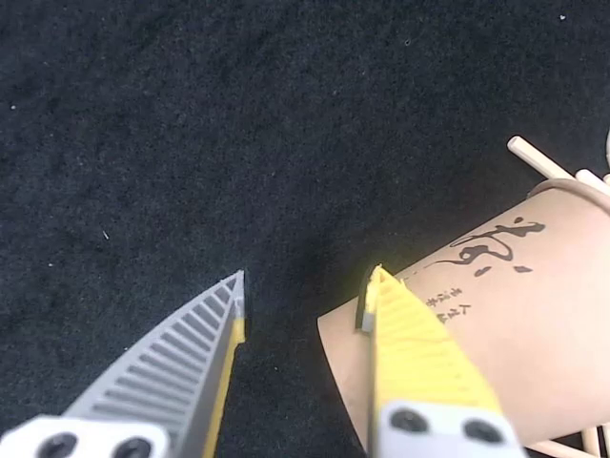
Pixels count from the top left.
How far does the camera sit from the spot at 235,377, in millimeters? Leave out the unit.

163

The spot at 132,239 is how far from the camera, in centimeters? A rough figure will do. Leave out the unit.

16

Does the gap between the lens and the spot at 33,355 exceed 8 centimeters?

yes

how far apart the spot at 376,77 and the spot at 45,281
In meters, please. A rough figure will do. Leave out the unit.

0.14

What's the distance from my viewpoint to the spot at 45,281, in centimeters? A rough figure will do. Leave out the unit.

16

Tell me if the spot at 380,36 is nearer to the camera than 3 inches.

no

